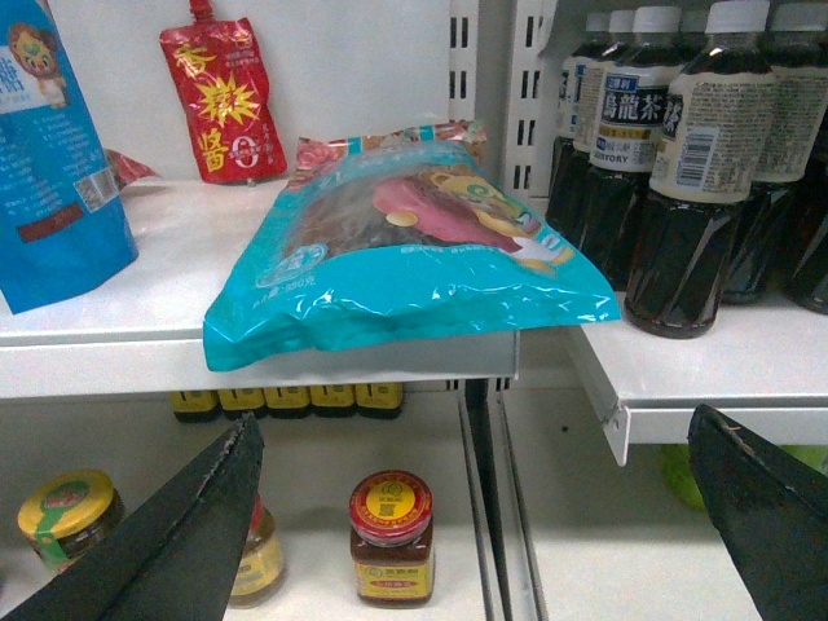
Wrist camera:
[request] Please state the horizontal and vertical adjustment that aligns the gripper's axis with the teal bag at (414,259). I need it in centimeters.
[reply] Left by 1.3 centimeters, down by 3.8 centimeters
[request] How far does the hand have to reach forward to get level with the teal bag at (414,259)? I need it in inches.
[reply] 6.8 inches
